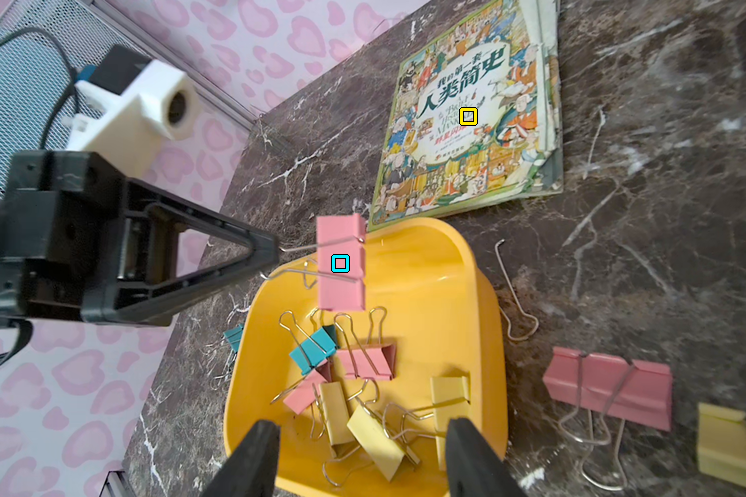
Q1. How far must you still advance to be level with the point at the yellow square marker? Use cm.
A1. approx. 27.4cm

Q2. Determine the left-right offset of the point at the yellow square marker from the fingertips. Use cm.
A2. right 10.3cm

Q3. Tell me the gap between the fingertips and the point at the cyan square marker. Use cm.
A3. approx. 10.9cm

